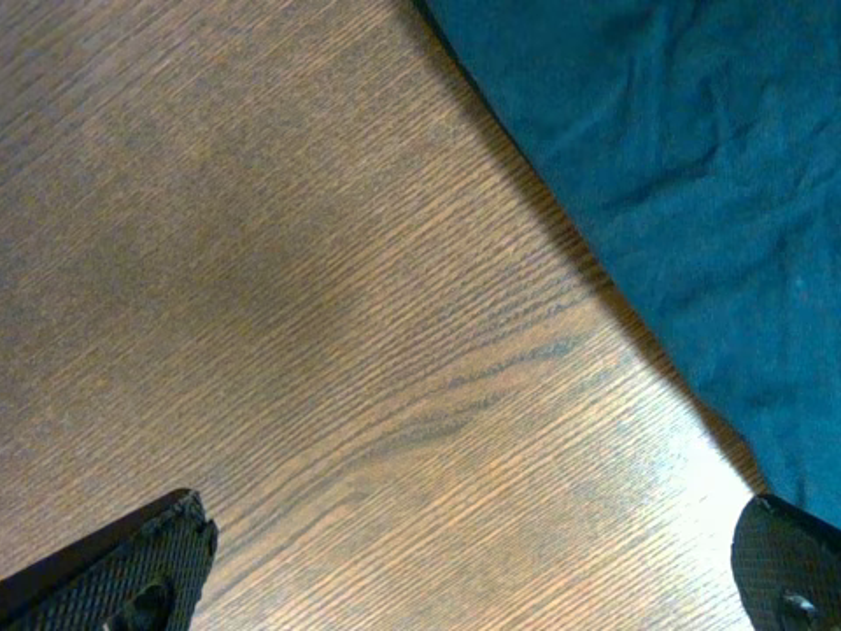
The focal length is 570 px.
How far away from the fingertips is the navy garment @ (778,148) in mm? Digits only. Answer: 162
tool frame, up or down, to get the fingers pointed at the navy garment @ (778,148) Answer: up
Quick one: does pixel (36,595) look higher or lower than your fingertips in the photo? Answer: lower
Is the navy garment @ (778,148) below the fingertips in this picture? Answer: no
